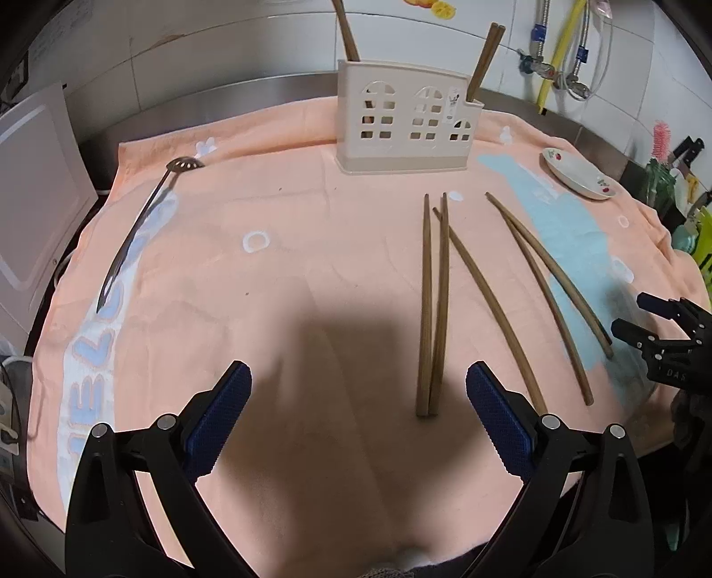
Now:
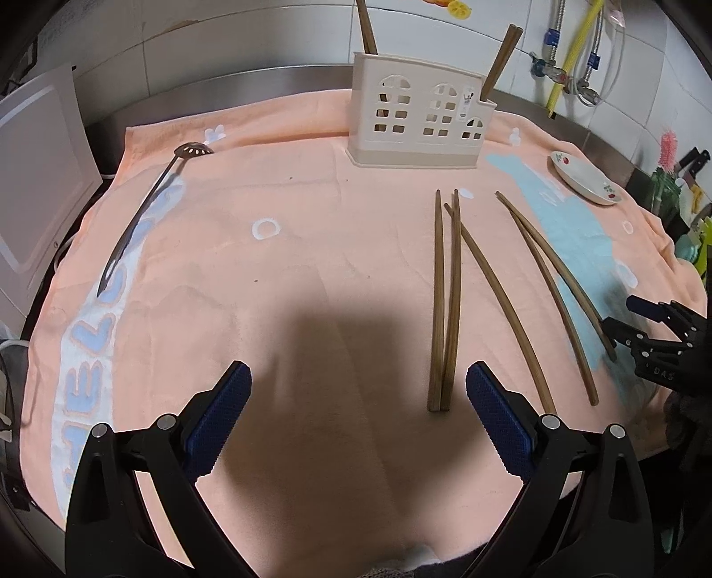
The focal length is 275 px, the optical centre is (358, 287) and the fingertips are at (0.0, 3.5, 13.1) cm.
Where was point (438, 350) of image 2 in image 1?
[426, 356]
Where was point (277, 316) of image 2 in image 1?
[268, 327]
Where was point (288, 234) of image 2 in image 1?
[277, 247]
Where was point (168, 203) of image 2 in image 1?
[162, 218]
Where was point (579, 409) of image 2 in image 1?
[573, 410]
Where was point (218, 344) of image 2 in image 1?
[212, 356]
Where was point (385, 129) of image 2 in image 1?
[371, 135]
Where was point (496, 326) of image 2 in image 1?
[486, 329]
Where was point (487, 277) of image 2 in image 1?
[476, 280]
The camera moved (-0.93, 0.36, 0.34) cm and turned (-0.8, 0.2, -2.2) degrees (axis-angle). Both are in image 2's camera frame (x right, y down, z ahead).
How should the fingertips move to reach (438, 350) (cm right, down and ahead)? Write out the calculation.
In image 1: (426, 356)
Lens distortion: small
Without the rotation = (426, 356) rotated by (0.8, -0.2, 2.2) degrees = (422, 354)
Parallax in x = 422 − 438 = -16 px
Pixels from centre = 422 − 358 = 64 px
Depth = (focal length × move right − pixels from centre × move ahead) ÷ parallax = (275 × (-0.93) − 64 × 0.34) ÷ (-16) = (-255.75 − 21.76) ÷ (-16) = -277.51 ÷ (-16) = 17.3 cm
Right of the camera ≈ 5.3 cm
Down from the camera ≈ 4.2 cm
From the fingertips = (right, down, depth) − fingertips = (5.3, 4.2, 17.3) − (0.0, 3.5, 13.1) = (5.3, 0.7, 4.2) cm
Between the fingers? no
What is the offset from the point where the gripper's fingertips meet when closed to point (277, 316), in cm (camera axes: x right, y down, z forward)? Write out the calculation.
In image 1: (268, 327)
Lens distortion: too large to triangulate
Depth by eye ≈ 17.8 cm
Right of the camera ≈ -5.5 cm
Down from the camera ≈ 1.9 cm
From the fingertips = (right, down, depth) − fingertips = (-5.5, 1.9, 17.8) − (0.0, 3.5, 13.1) = (-5.5, -1.6, 4.7) cm
Between the fingers? no
